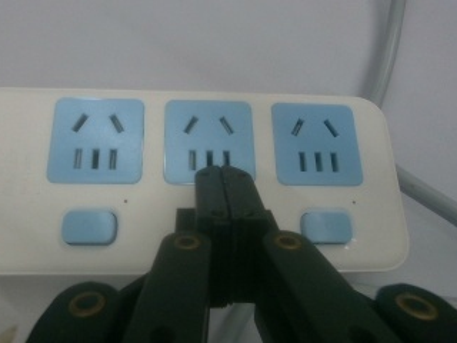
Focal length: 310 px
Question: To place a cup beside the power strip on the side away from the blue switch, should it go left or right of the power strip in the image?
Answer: left

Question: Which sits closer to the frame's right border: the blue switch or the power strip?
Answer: the blue switch

